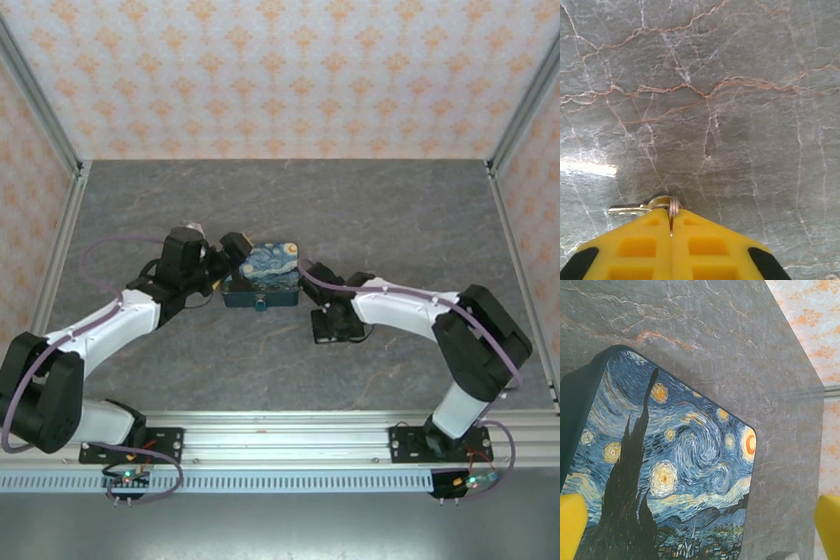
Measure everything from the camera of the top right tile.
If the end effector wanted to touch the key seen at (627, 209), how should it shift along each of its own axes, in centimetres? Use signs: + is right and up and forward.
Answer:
(-1.9, +0.1, +0.5)
